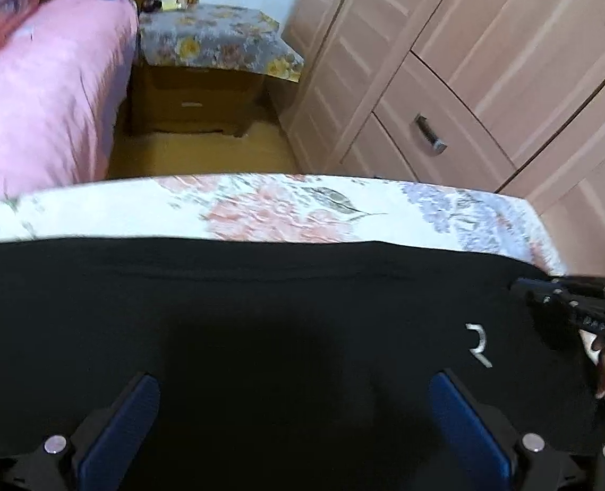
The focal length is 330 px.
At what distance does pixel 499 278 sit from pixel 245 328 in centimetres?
22.6

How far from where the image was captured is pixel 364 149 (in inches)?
33.18

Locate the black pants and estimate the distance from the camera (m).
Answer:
(244,337), 0.164 m

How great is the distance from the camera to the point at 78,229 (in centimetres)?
16.6

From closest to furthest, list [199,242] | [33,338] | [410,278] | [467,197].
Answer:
[33,338] → [199,242] → [410,278] → [467,197]

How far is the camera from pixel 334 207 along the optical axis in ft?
0.81

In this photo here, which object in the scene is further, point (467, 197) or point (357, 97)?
point (357, 97)

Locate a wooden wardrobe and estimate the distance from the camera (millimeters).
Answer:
(510,56), 430 millimeters

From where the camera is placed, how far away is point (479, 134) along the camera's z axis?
52.7 cm

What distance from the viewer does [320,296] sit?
0.631 feet

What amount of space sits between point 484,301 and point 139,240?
0.25m

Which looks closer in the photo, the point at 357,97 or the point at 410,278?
the point at 410,278

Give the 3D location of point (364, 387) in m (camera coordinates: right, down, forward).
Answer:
(0.035, 0.078, 0.168)

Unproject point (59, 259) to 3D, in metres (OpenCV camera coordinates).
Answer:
(-0.137, 0.004, 0.149)

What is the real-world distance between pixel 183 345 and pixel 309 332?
0.07 metres

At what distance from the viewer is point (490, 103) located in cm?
49.3

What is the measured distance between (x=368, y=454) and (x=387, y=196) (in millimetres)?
206

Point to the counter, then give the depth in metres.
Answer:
(297,205), 0.233 metres

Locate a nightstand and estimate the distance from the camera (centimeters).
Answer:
[202,88], 102.0 centimeters

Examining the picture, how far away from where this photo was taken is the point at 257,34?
932 mm

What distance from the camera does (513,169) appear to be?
47.1 centimetres

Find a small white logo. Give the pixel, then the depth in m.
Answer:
[480, 346], 0.208 m
